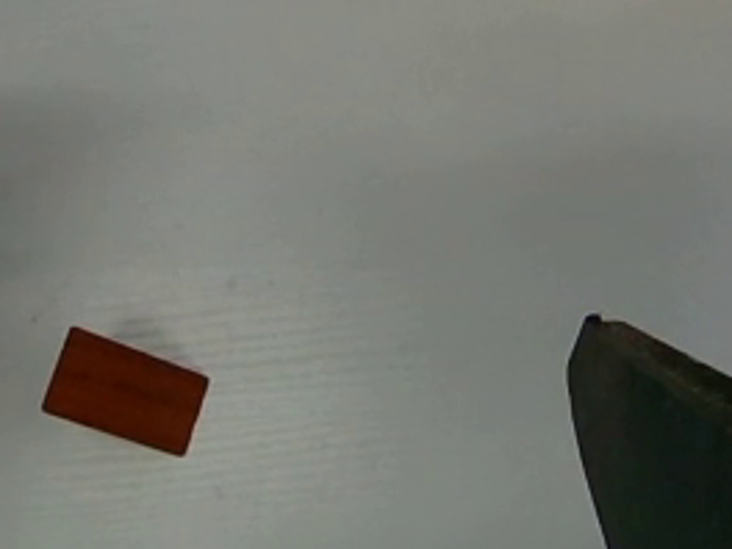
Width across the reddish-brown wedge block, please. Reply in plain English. Probably around 2.8 centimeters.
